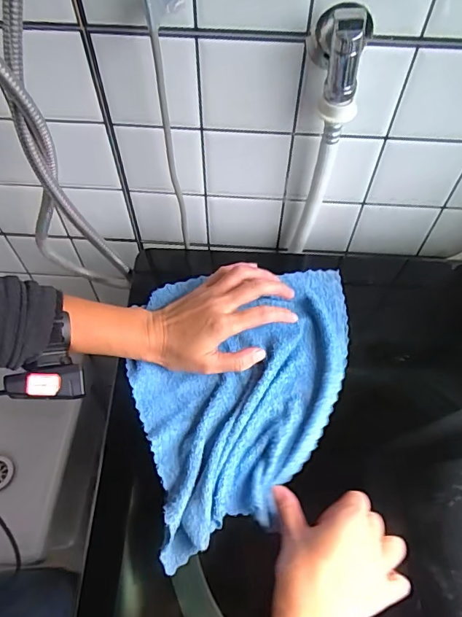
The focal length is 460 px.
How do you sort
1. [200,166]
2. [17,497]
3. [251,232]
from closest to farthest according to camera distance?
1. [200,166]
2. [251,232]
3. [17,497]

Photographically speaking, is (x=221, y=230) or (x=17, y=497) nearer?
(x=221, y=230)

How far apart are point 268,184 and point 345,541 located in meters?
0.389

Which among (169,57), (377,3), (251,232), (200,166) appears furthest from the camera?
(251,232)

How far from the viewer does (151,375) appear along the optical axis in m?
0.487

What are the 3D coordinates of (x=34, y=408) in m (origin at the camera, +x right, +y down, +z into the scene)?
(-0.493, 0.250, 1.165)

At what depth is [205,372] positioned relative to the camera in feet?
1.535

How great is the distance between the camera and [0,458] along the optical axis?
44.84 inches

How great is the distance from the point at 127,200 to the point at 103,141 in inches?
3.68

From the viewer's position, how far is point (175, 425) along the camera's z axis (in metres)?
0.467

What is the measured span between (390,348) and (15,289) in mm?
567

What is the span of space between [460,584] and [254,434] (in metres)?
0.218

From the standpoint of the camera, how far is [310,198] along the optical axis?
1.805ft

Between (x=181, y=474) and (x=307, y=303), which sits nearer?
(x=181, y=474)

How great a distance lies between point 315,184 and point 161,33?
21.9cm

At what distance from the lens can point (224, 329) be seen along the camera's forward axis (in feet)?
1.486

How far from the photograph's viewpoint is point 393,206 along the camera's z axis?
1.895 feet

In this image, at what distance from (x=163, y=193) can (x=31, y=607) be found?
615 millimetres

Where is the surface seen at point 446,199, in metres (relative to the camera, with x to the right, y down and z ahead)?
(0.258, -0.131, 0.557)

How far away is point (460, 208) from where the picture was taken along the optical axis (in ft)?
1.855

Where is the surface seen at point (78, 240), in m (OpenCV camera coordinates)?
(-0.225, -0.100, 0.684)

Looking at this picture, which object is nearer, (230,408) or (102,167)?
(230,408)

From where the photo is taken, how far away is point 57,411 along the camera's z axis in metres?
1.174
